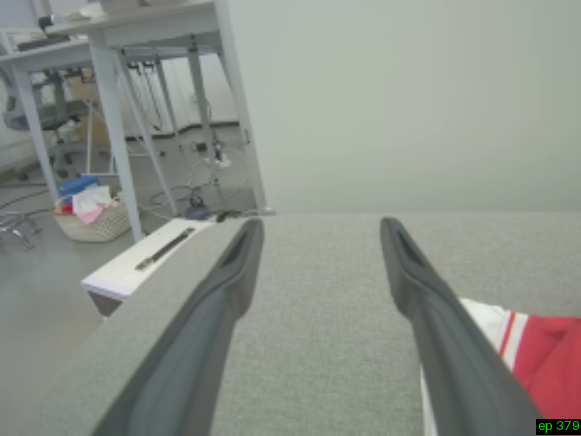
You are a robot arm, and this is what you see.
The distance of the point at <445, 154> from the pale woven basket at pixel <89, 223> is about 1309 millimetres.
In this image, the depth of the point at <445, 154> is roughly 622 millimetres.
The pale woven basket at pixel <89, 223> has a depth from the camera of 1222 millimetres.
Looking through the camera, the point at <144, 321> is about 349 millimetres away.
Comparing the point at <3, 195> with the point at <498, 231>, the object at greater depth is the point at <3, 195>.
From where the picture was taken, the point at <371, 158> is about 671 millimetres away.
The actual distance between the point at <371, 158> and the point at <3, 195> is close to 2694 millimetres.
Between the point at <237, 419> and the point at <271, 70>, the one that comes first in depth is the point at <237, 419>.
